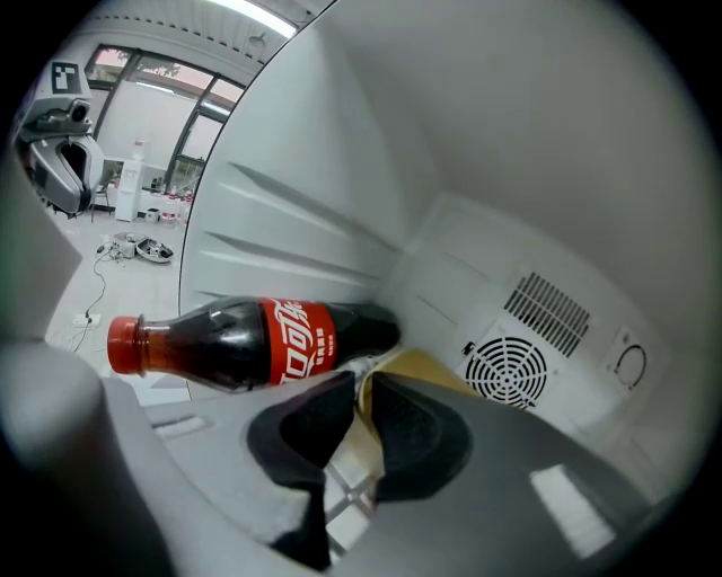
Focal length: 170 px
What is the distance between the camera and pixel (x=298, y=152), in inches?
around 3.2 inches

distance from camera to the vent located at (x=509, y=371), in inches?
around 4.8 inches

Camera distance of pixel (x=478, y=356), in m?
around 0.144 meters

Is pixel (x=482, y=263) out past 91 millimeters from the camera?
yes

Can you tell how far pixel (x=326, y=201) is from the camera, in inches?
around 4.4 inches

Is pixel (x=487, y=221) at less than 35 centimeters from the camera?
yes

